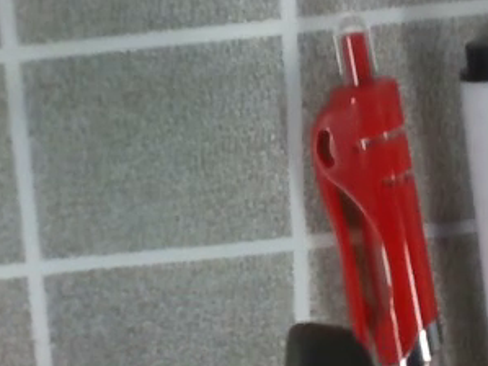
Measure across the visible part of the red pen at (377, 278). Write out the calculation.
Physical size ~ 1.5 cm
Edges: (345, 285), (432, 269)
Size in pixels = sqrt((432 - 345)**2 + (285 - 269)**2) = 88 px
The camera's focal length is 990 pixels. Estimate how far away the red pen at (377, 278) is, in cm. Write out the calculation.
Depth = focal length * physical size / size in pixels = 990 * 1.5 / 88 = 16.9 cm
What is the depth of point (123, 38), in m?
0.167
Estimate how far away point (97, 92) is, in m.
0.169
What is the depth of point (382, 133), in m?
0.163
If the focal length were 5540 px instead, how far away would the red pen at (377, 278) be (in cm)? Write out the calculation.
Depth = focal length * physical size / size in pixels = 5540 * 1.5 / 88 = 94.4 cm
